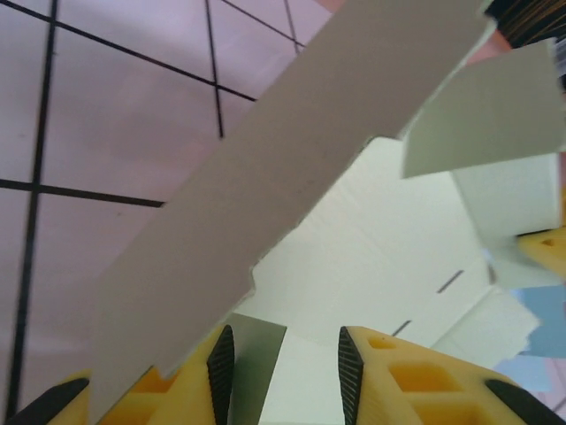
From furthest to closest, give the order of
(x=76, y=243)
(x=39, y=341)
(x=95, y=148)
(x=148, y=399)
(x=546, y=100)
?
(x=95, y=148)
(x=76, y=243)
(x=39, y=341)
(x=546, y=100)
(x=148, y=399)

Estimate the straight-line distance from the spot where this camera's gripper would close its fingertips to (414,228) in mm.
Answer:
94

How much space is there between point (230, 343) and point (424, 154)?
0.073 metres

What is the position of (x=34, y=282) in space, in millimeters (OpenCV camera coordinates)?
(-98, 27, 137)

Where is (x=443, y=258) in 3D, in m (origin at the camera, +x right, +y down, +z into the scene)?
(0.088, 0.024, 0.189)

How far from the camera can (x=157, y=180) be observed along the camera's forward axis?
0.191 meters

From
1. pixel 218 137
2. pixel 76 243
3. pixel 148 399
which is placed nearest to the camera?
pixel 148 399

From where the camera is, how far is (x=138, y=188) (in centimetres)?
18.1

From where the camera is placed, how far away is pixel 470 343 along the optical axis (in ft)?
0.786

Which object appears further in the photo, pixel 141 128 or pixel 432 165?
pixel 141 128

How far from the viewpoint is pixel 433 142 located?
0.309 ft

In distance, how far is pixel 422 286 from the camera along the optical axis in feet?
0.647

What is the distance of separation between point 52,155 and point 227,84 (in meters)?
0.136

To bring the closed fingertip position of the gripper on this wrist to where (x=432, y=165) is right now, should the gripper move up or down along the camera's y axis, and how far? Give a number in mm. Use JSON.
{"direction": "up", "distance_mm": 47}

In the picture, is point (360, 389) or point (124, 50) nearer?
point (360, 389)

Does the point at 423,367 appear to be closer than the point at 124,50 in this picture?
Yes

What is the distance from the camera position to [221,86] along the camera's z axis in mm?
253

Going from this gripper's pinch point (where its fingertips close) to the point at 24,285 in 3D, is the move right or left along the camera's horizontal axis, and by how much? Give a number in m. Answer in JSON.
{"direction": "left", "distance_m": 0.102}

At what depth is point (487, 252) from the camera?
0.668 feet

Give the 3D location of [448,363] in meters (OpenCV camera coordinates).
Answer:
(0.033, 0.030, 0.069)

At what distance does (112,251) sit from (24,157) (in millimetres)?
55

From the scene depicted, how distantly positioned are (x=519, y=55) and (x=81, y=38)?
8.27 inches

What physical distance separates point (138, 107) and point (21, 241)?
3.80 inches

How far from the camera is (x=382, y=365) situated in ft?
0.227

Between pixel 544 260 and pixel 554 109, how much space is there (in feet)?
0.456

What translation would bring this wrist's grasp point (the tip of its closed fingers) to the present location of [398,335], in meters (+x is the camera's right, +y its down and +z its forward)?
(0.072, 0.041, 0.123)

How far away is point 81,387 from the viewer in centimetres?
6.1
